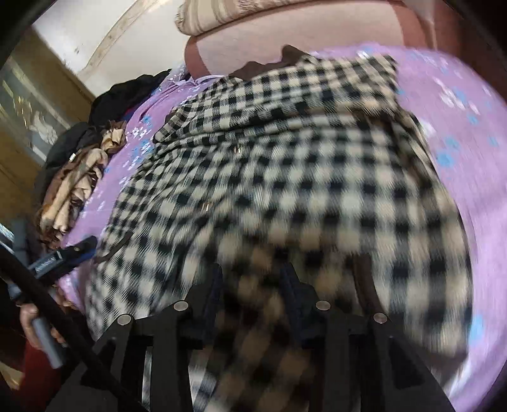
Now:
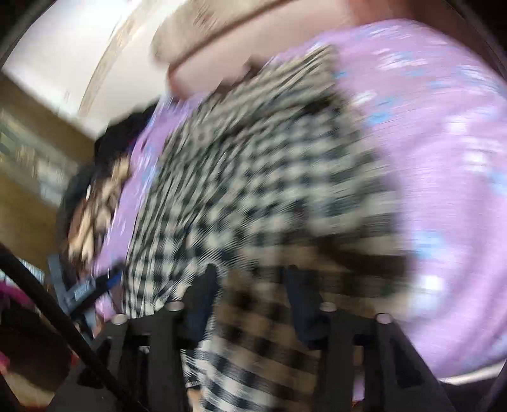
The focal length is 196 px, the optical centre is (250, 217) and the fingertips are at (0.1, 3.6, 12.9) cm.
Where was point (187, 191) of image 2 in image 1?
[187, 183]
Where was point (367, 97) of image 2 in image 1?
[427, 130]
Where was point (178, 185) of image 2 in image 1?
[175, 171]
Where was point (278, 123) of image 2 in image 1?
[322, 127]
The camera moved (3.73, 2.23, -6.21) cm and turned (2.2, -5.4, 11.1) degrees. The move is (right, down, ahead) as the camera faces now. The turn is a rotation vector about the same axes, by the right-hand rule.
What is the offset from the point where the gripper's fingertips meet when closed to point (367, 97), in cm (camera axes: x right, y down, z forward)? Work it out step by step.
In image 1: (427, 130)
Lens distortion: too large to triangulate
Depth ~ 17.4 cm
Right of the camera ~ 14.4 cm
Down from the camera ~ -14.7 cm
Offset = (right, down, depth) - fingertips = (14.4, -14.7, 17.4) - (0.1, 3.6, 12.9) = (14.3, -18.3, 4.5) cm
Would closing now pinch that exact spot? no
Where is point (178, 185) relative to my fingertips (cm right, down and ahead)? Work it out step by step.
In image 1: (175, 171)
Lens distortion: small
Corrected for the turn = (175, 171) rotated by (-2.2, 5.4, -11.1) degrees = (189, 193)
Parallax in x = 189 - 178 = 11 px
Pixels from centre = 189 - 250 = -61 px
Depth = (focal length * move right - pixels from centre * move ahead) / parallax = (196 * 3.73 - (-61) * (-6.21)) / 11 = (731.08 - 378.81) / 11 = 352.27 / 11 = 32.0 cm
Right of the camera ~ -12.5 cm
Down from the camera ~ -5.6 cm
Offset = (right, down, depth) - fingertips = (-12.5, -5.6, 32.0) - (0.1, 3.6, 12.9) = (-12.6, -9.2, 19.1) cm
Would closing now pinch that exact spot? no
